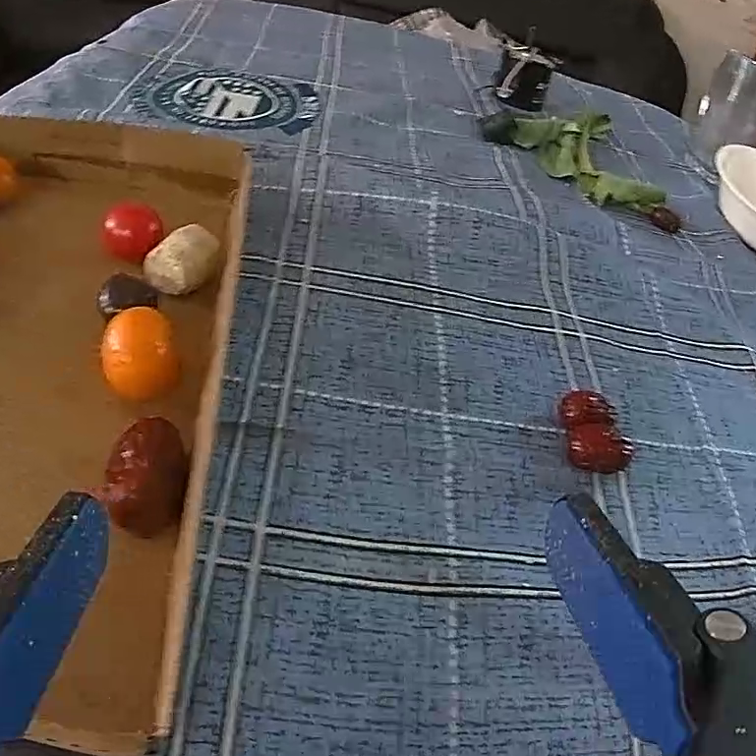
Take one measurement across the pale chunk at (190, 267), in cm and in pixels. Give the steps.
Real span ≈ 2.9 cm
Opposite edges: (162, 239), (206, 283)
Span in pixels = √((206 − 162)² + (283 − 239)²) = 62 px
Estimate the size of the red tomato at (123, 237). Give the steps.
Real span ≈ 3.2 cm
Opposite edges: (108, 255), (151, 206)
Span in pixels = √((151 − 108)² + (255 − 206)²) = 65 px
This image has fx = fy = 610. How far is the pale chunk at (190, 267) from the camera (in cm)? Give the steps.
Depth = focal length × real span ÷ span in pixels = 610 × 2.9 ÷ 62 = 28.5 cm
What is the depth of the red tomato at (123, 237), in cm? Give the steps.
Depth = focal length × real span ÷ span in pixels = 610 × 3.2 ÷ 65 = 30.0 cm
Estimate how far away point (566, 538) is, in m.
0.096
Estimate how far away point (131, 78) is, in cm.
46.9
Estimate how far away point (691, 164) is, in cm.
56.8
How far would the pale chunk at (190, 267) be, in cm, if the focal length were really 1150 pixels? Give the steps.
Depth = focal length × real span ÷ span in pixels = 1150 × 2.9 ÷ 62 = 53.8 cm
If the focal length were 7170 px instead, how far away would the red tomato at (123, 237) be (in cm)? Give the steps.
Depth = focal length × real span ÷ span in pixels = 7170 × 3.2 ÷ 65 = 353.0 cm
